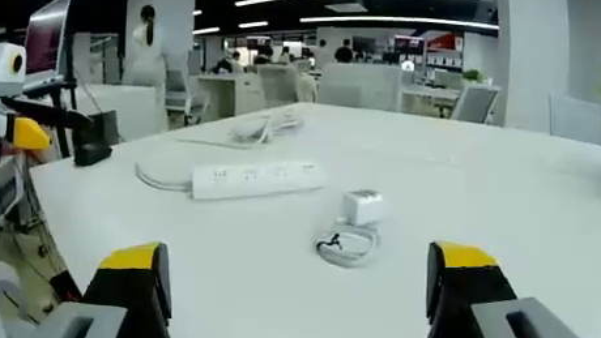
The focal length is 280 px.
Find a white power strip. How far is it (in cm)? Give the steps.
Location: (263, 179)
Opposite edges: (193, 183), (325, 176)
Span in pixels = √((325 − 193)² + (183 − 176)²) = 132 px
Real span ≈ 20.2 cm
Distance from the camera = focal length × real span / span in pixels = 280 × 20.2 / 132 = 42.8 cm
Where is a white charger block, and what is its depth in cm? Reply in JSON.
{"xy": [365, 208], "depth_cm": 31.0}
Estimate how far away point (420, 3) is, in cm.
456.3
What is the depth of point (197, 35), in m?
5.171
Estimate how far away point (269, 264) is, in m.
0.251
